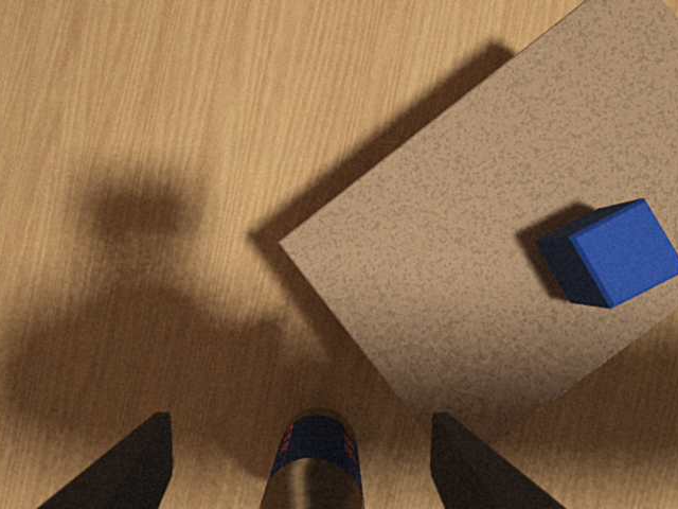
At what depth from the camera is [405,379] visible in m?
0.19

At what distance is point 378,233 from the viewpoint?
189 mm

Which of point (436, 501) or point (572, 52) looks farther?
point (436, 501)

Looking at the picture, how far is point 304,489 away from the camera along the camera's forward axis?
0.595 ft

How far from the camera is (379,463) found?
27.7 centimetres

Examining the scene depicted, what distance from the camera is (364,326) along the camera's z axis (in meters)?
0.19

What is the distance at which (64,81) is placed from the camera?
28.4 centimetres

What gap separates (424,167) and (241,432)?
20.4 cm

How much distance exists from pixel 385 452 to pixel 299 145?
8.12 inches

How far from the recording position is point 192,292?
0.28 m

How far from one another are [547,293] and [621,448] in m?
0.16

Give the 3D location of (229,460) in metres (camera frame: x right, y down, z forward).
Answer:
(-0.073, 0.136, 0.276)

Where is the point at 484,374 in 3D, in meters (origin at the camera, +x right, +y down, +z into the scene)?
(0.061, 0.051, 0.188)

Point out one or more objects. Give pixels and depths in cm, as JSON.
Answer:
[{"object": "bottle", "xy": [316, 464], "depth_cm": 19.6}, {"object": "block", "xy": [610, 255], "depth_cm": 16.0}, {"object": "box", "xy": [516, 179], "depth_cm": 19.1}]

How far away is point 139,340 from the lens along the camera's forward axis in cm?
27.8

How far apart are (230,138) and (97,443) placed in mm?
225

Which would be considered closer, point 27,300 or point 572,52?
point 572,52
